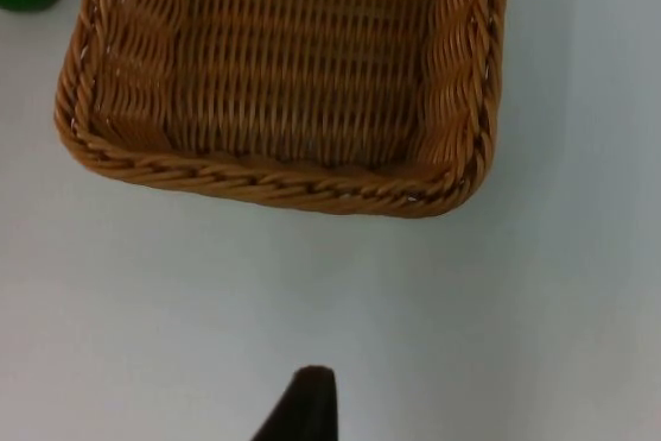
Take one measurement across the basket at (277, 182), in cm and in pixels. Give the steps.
Actual size: about 19.9 cm
Opposite edges: (67, 47), (502, 69)
Size in the image = sqrt((502 - 67)^2 + (69 - 47)^2) = 436 px
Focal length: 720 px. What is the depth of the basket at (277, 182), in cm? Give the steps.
Distance from the camera = focal length * actual size / size in the image = 720 * 19.9 / 436 = 32.9 cm
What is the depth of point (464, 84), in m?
0.340
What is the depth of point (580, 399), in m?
0.359
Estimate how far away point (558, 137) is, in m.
0.388
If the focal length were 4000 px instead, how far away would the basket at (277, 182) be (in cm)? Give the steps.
Distance from the camera = focal length * actual size / size in the image = 4000 * 19.9 / 436 = 182.6 cm
